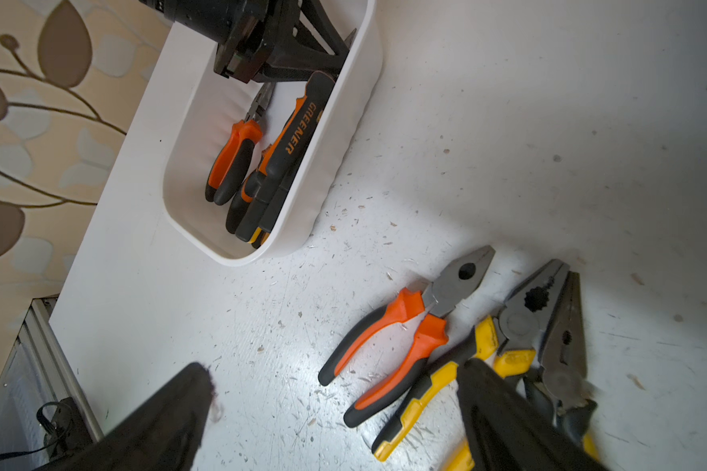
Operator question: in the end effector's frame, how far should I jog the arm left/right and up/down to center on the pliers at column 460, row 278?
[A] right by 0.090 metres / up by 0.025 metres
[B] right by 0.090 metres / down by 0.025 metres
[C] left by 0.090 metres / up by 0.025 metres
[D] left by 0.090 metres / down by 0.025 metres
B

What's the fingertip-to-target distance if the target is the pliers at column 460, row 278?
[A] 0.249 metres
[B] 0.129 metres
B

